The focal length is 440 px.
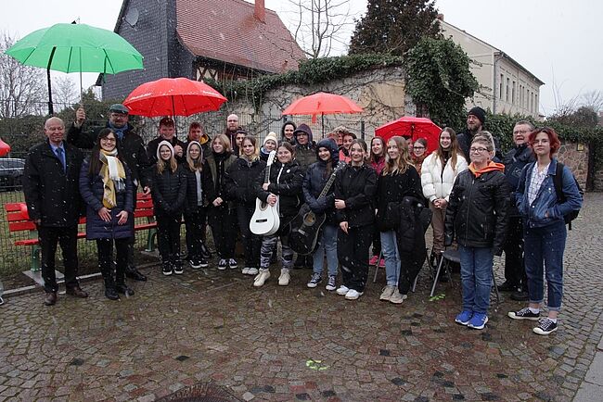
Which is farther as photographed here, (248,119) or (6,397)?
(248,119)

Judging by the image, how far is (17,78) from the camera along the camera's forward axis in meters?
32.2

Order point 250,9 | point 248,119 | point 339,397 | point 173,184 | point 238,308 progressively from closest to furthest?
1. point 339,397
2. point 238,308
3. point 173,184
4. point 248,119
5. point 250,9

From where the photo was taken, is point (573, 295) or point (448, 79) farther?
point (448, 79)

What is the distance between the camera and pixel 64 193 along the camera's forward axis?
4934 mm

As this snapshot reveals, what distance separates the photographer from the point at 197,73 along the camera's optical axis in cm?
2330

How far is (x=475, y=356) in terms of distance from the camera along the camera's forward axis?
152 inches

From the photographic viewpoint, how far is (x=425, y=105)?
1227 centimetres

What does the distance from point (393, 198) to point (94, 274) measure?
13.7ft

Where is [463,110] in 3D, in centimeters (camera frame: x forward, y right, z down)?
(1265, 468, -262)

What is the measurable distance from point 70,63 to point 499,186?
5572mm

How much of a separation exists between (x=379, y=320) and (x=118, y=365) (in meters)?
2.56

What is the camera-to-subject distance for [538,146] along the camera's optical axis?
4.27 m

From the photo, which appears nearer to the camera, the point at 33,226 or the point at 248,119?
the point at 33,226

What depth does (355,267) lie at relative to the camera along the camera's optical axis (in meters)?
5.26

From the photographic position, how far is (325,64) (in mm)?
14078

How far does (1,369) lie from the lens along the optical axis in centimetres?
365

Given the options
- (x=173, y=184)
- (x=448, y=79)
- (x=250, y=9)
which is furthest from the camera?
(x=250, y=9)

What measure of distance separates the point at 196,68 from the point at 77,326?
20.8m

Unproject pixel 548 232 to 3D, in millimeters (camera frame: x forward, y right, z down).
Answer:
(4297, 2428, 305)

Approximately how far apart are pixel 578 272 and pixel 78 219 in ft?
22.8

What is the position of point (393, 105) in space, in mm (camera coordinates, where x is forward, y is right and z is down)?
(12734, 2687, -2795)

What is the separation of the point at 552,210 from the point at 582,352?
131cm
